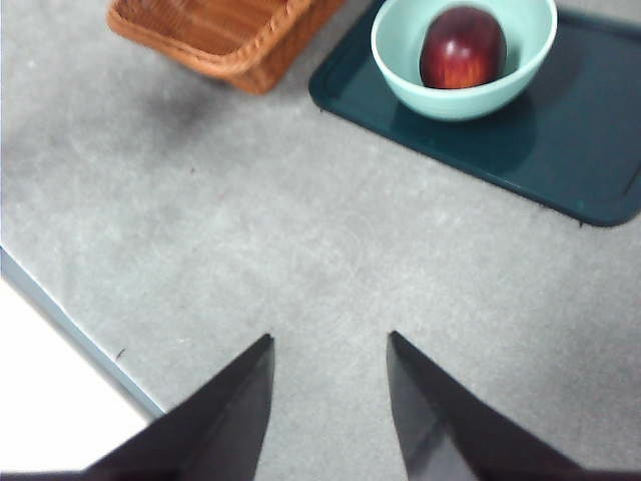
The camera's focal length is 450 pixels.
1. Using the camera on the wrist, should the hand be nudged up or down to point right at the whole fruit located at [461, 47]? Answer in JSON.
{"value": "up"}
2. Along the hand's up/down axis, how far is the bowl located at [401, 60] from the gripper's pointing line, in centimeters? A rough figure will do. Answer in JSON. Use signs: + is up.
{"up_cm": 7}
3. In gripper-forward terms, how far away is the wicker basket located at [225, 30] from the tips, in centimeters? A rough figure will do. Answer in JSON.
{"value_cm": 38}
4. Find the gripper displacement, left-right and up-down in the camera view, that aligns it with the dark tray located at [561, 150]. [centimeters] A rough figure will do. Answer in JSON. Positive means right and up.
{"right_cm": 16, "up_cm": 2}
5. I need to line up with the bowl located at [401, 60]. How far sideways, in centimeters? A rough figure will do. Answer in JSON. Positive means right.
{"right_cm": 5}
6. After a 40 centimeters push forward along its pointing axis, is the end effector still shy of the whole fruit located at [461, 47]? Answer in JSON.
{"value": false}
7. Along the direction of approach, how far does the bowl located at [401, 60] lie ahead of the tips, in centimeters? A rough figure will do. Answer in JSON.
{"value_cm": 26}
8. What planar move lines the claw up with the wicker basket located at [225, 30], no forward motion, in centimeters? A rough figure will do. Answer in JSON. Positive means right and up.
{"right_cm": -10, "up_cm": 10}
